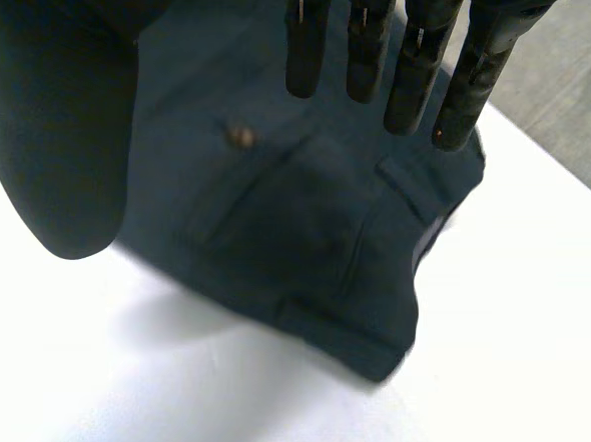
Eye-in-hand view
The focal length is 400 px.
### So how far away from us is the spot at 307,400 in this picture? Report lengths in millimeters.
Around 169 mm.

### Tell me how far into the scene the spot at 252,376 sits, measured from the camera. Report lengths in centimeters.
Around 16.6 cm.

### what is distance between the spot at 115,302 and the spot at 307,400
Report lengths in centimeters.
Around 9.0 cm.

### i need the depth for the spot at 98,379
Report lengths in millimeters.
Around 144 mm.

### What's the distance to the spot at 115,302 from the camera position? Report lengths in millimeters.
Around 162 mm.

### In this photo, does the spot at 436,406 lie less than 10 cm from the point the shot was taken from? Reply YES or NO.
NO.

